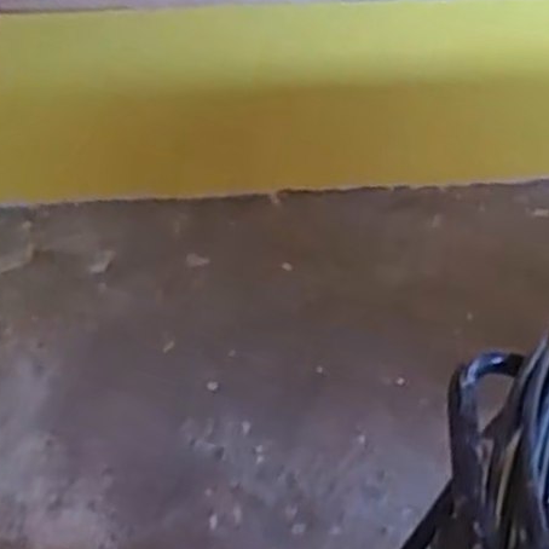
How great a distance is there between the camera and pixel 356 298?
6.592ft

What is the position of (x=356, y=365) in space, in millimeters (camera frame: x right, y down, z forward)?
(166, 186, 1862)

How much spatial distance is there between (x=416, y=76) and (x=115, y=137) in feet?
2.773

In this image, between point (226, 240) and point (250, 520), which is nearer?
point (250, 520)

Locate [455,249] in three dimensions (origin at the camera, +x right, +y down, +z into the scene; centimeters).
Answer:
(41.8, -5.8, 211.4)

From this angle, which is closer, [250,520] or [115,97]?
[250,520]

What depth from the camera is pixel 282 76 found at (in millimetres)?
2508

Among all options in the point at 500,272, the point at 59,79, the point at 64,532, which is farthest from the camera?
the point at 59,79

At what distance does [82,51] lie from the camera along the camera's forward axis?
231.4 cm

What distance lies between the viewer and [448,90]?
8.081 feet

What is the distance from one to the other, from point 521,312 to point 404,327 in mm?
253

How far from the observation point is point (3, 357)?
186.3 centimetres

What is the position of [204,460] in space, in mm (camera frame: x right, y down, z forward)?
(-129, 342, 1678)

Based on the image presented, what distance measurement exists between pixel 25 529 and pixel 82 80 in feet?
4.073

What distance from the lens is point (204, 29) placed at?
2.386 meters

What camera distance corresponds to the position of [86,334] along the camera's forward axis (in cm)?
190.4

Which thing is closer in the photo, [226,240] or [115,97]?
[226,240]

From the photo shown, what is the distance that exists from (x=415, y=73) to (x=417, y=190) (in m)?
0.389

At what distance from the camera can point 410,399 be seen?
178.1cm

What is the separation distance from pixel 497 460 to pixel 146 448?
3.134ft

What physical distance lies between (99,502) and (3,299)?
1.870 feet

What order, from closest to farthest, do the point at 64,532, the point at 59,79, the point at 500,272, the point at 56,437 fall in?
1. the point at 64,532
2. the point at 56,437
3. the point at 500,272
4. the point at 59,79

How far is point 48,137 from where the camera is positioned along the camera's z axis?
2422mm
